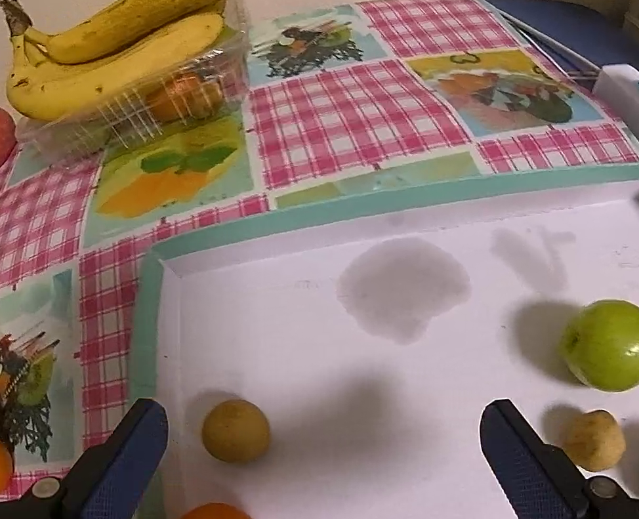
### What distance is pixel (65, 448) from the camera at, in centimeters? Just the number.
16.1

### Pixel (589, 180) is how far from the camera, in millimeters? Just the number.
176

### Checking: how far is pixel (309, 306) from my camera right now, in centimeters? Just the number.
18.1

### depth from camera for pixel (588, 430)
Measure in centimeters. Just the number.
11.9

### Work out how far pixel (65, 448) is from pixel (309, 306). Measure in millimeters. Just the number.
149

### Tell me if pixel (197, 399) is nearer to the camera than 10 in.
Yes.

